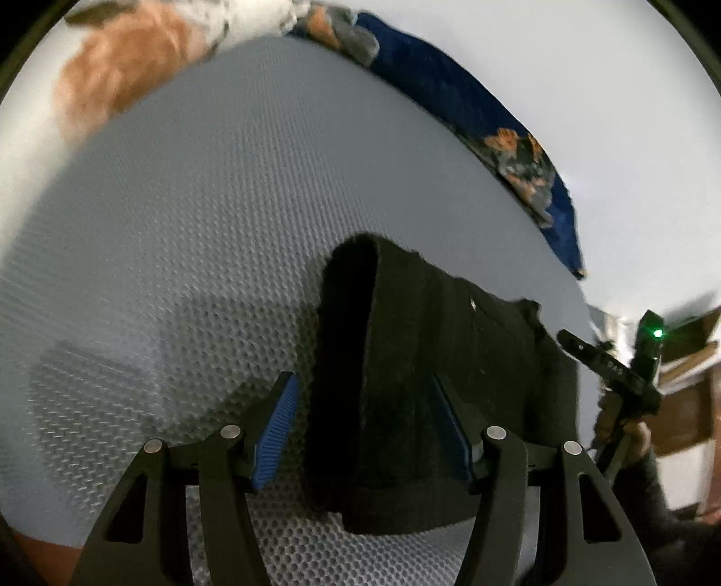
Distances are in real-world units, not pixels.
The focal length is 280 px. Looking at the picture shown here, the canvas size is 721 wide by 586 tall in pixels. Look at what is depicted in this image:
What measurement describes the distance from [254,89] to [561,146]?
25.83 inches

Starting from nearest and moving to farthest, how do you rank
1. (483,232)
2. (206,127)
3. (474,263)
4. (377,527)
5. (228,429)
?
1. (228,429)
2. (377,527)
3. (206,127)
4. (474,263)
5. (483,232)

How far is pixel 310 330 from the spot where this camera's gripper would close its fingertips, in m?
0.052

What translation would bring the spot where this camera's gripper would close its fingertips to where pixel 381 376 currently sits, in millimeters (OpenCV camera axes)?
(10, -1, -3)

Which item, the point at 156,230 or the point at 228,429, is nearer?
the point at 228,429

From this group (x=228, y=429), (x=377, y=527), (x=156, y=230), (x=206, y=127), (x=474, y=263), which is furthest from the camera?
(x=474, y=263)

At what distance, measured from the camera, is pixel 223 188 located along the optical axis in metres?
0.159

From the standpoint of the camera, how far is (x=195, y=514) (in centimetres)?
8.8

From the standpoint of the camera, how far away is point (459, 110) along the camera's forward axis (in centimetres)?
37.8

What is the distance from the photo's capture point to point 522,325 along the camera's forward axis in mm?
282

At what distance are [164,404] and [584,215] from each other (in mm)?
958

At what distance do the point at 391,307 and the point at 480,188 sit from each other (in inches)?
14.90

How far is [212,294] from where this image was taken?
0.140 meters

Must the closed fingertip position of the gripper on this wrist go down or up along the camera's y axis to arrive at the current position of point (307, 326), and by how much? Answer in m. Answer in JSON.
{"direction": "up", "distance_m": 0.022}

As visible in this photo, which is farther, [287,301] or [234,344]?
[287,301]

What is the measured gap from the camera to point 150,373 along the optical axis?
10.8cm

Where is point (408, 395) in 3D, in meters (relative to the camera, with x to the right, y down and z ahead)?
(0.023, 0.045, 0.131)

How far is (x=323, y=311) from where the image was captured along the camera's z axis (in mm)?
177

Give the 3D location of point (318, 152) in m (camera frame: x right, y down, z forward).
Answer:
(-0.038, -0.135, 0.219)

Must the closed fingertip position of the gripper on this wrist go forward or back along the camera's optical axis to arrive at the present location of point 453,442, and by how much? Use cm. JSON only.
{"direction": "back", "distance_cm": 5.1}

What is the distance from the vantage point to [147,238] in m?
0.123

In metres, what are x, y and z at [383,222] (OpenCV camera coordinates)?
(0.020, -0.073, 0.237)

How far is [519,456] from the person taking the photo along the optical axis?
61mm

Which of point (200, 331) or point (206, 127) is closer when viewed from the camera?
point (200, 331)

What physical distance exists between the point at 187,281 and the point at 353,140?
217 millimetres

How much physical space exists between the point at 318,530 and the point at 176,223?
0.204m

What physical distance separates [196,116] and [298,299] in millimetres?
176
